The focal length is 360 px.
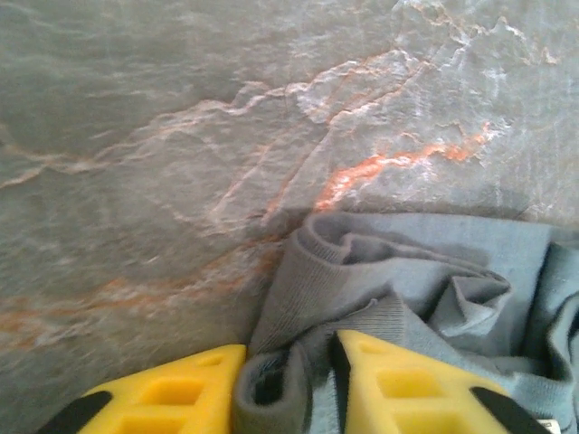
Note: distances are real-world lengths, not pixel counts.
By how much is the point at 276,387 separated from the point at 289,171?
56 mm

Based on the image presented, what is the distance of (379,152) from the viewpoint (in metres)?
0.106

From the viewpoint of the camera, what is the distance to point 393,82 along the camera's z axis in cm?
10.4

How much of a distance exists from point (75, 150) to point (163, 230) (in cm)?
2.3

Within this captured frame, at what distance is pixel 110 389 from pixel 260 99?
68 millimetres

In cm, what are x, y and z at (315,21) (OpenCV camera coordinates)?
(0.7, -4.8, 8.7)

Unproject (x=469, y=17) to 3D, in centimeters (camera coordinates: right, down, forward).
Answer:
(6.0, -6.6, 11.6)

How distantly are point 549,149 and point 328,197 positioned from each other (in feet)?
0.420

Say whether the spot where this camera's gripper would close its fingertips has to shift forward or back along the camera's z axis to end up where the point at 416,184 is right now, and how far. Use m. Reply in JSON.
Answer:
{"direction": "forward", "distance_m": 0.024}

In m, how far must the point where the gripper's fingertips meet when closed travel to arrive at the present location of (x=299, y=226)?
0.033

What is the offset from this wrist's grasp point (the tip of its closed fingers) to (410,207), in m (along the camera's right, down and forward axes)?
(0.041, -0.038, 0.025)

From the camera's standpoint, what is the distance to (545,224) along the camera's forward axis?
0.533 feet

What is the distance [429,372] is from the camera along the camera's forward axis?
0.226ft

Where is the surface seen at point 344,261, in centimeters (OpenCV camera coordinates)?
(1.6, 1.2, 9.6)

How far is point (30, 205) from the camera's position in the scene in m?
0.064

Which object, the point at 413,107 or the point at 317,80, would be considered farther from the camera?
the point at 413,107

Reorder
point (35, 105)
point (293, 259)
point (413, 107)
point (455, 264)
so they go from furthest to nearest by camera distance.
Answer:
point (455, 264) > point (413, 107) > point (293, 259) > point (35, 105)

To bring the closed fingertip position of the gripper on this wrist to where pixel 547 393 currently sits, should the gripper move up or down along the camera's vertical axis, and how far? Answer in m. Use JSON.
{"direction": "down", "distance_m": 0.033}

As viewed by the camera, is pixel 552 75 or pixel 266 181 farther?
pixel 552 75

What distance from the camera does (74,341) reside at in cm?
7.2

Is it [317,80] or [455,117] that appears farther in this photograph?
[455,117]

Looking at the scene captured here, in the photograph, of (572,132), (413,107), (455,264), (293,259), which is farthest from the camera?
(572,132)

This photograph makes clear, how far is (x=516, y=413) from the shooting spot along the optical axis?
0.056 meters

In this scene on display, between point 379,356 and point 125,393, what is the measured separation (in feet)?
0.168

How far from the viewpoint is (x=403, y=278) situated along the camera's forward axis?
0.113m

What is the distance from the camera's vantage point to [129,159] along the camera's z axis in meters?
0.071
